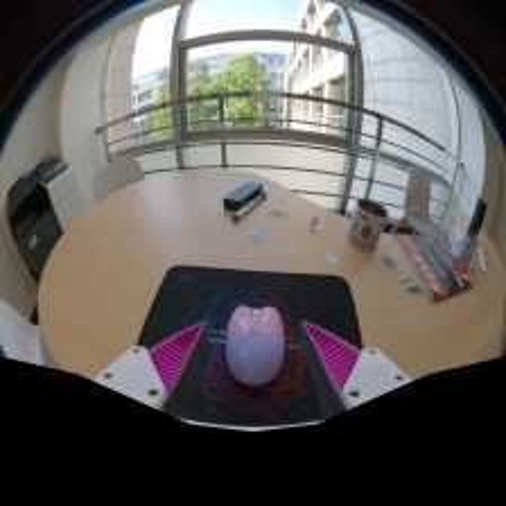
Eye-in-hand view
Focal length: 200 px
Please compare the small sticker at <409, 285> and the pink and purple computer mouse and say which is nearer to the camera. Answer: The pink and purple computer mouse
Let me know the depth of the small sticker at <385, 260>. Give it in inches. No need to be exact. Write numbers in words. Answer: Thirteen inches
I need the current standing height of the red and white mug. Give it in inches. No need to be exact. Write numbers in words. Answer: Three inches
